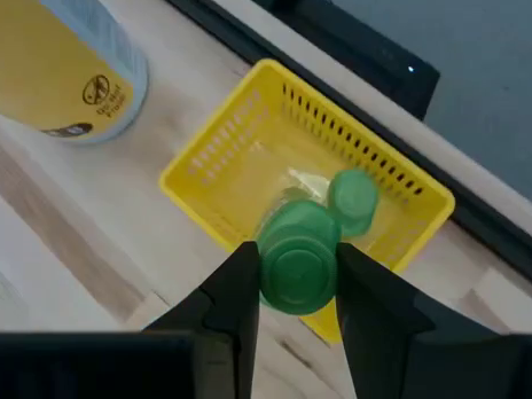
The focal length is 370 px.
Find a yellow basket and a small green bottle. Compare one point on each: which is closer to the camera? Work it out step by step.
Yellow basket: at (278, 134), depth ≈ 29.3 cm
Small green bottle: at (298, 237), depth ≈ 9.6 cm
Comparison: 9.6 < 29.3
Closer to the camera: small green bottle
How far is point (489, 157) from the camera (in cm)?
107.0
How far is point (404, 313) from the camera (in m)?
0.065
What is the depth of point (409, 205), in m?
0.255
